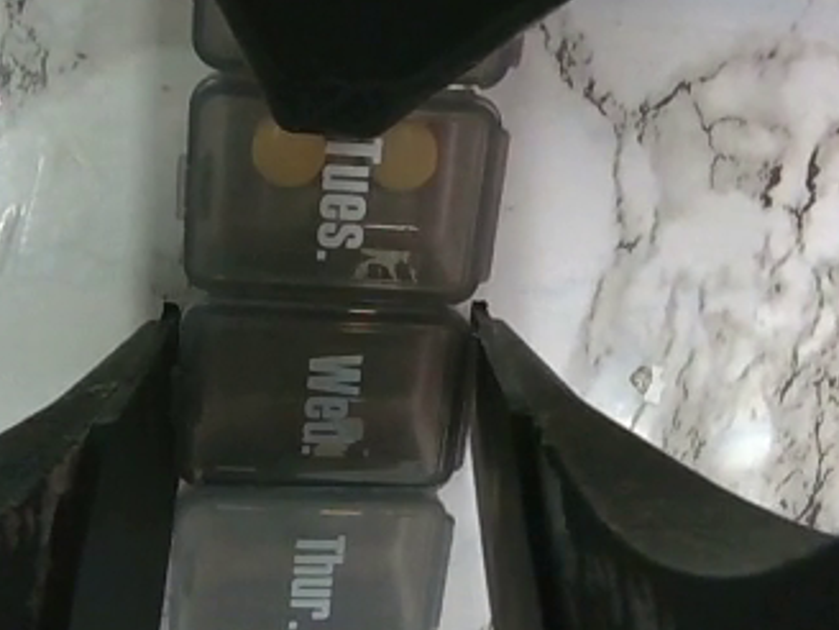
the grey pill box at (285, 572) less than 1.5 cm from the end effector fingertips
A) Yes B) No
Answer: B)
